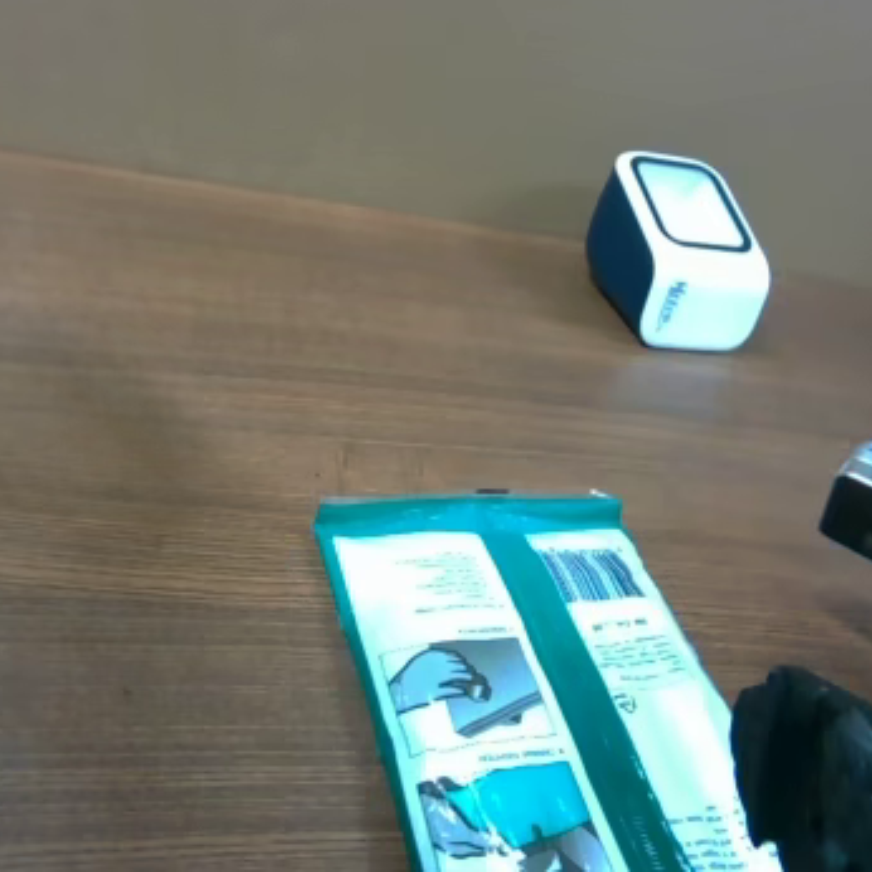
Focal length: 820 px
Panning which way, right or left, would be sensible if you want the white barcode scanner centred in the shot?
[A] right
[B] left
[A] right
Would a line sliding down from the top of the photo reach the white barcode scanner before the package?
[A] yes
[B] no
[A] yes
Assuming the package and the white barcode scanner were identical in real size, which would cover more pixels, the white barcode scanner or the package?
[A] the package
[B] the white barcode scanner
[A] the package
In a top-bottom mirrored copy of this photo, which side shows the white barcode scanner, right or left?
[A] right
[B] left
[A] right
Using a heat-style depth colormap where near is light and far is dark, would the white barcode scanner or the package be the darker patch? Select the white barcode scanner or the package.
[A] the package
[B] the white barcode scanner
[B] the white barcode scanner
